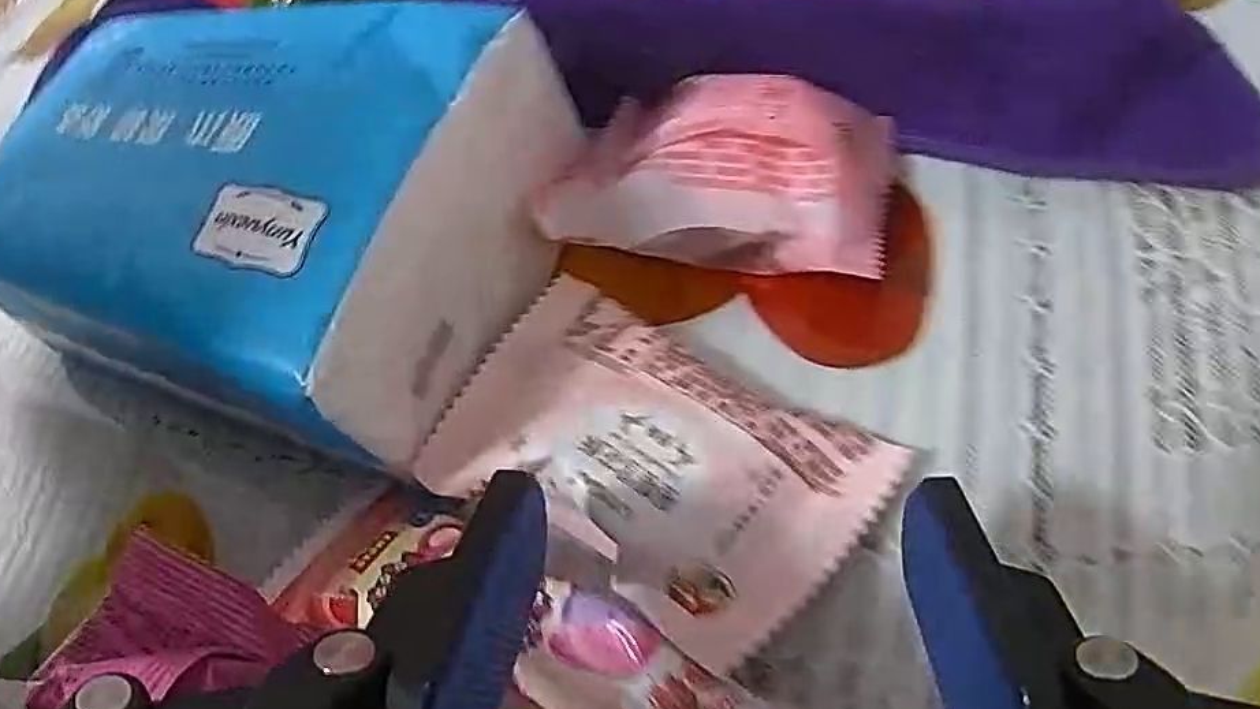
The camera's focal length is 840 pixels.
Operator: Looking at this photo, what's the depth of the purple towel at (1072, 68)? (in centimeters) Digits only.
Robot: 16.9
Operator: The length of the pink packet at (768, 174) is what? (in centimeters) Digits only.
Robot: 6.7
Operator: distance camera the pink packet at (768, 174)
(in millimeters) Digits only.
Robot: 165
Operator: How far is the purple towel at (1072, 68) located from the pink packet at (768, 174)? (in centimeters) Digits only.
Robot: 7.2
